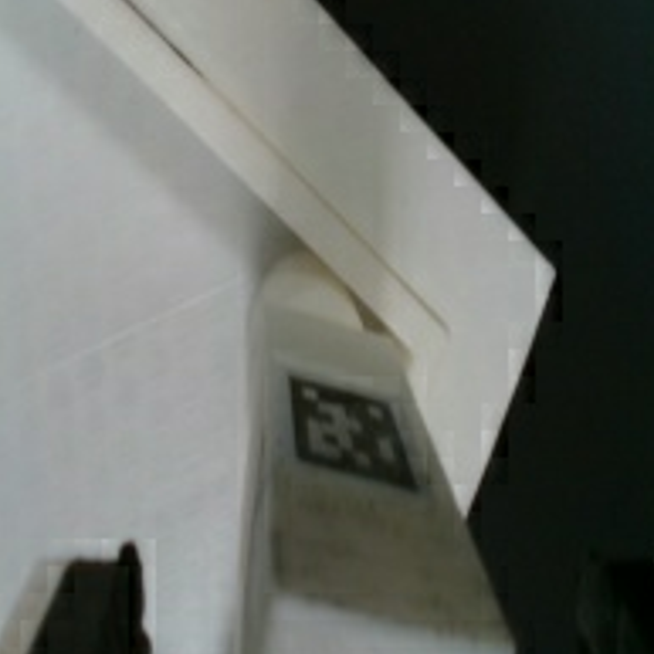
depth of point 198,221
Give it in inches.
5.8
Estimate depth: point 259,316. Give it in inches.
5.6
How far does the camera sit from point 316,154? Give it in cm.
12.3
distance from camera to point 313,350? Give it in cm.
11.4
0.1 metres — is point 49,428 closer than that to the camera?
No
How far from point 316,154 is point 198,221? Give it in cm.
4.2
